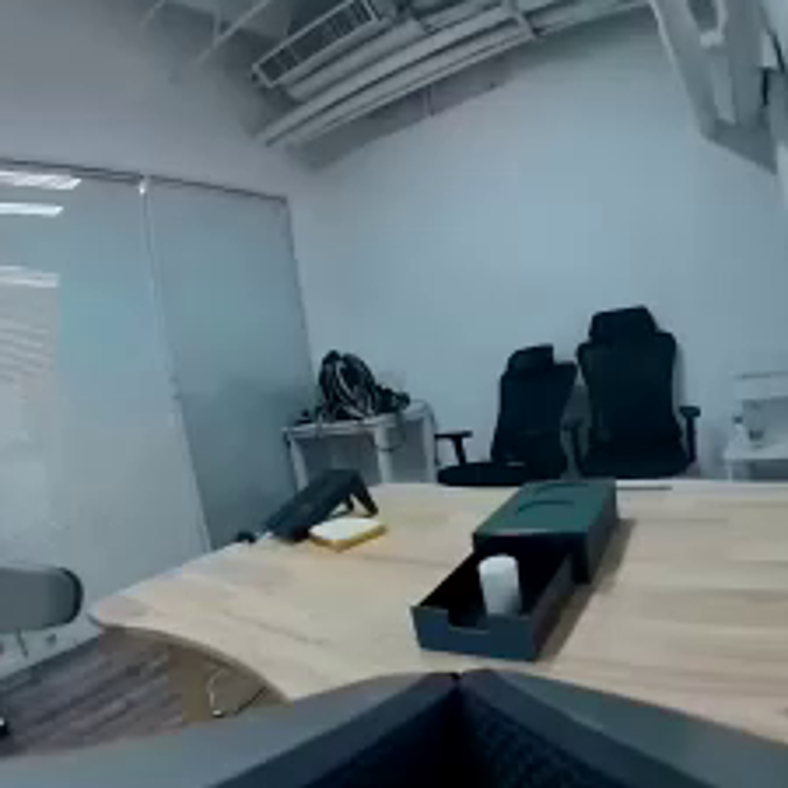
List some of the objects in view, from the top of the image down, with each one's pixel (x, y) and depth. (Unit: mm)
black office chair: [537, 390]; 2865 mm
black office chair: [635, 432]; 2677 mm
white side table: [383, 436]; 3053 mm
dark green box: [579, 516]; 667 mm
white cylinder: [499, 576]; 555 mm

